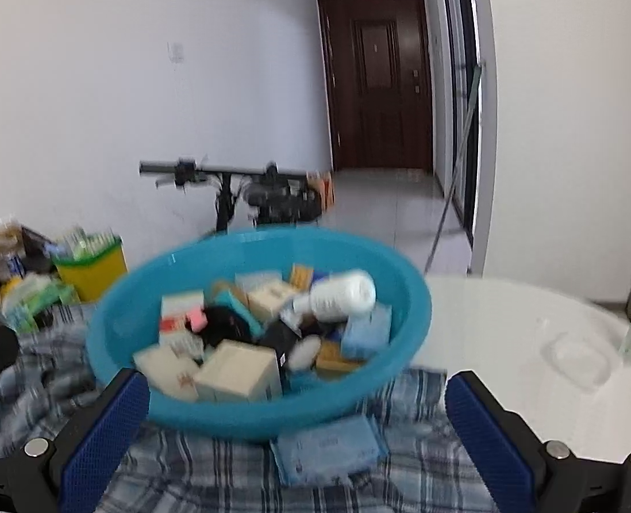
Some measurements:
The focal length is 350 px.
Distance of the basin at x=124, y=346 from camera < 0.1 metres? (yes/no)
no
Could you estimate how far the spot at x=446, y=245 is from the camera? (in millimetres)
Approximately 2304 millimetres.
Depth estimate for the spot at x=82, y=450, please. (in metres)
I'd estimate 0.061 metres.
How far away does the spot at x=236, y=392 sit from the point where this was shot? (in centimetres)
Estimated at 26.6 centimetres.
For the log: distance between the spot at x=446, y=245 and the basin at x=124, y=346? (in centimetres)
227.2 centimetres
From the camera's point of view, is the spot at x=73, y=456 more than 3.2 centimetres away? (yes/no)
yes
